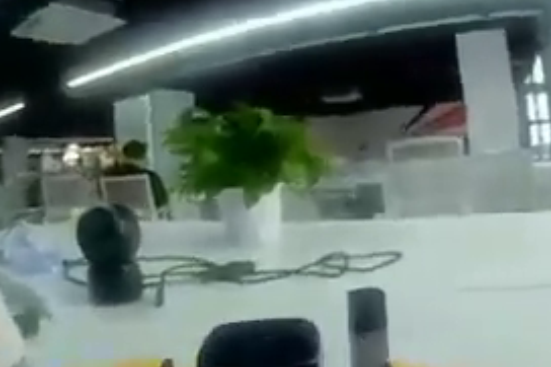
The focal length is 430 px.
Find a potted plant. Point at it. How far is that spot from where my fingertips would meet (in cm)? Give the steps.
Where the fingertips would meet: pixel (331, 337), depth ≈ 12.8 cm
Potted plant: pixel (242, 153), depth ≈ 89.0 cm
Forward = object depth - fingertip depth = 89.0 - 12.8 = 76.2 cm
Right of the fingertips ≈ -12.2 cm
Down from the fingertips ≈ -7.4 cm
Straight-line distance = √(forward² + right² + down²) = √(76.2² + (-12.2)² + (-7.4)²) = 77.5 cm
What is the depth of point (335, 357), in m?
0.354
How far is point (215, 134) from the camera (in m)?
0.906
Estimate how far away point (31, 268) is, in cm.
65.1
